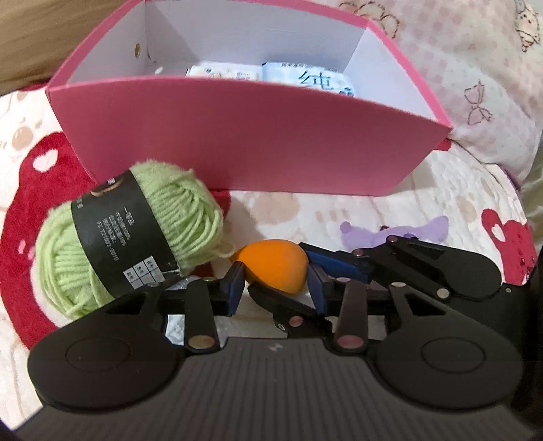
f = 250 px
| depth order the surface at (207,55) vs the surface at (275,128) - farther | The surface at (207,55). |
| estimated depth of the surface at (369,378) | 0.046 m. |
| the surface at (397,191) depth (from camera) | 0.250 m. |
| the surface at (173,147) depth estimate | 0.155 m. |
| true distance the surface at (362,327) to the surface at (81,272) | 0.126 m. |
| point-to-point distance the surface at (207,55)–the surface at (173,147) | 0.206 m. |
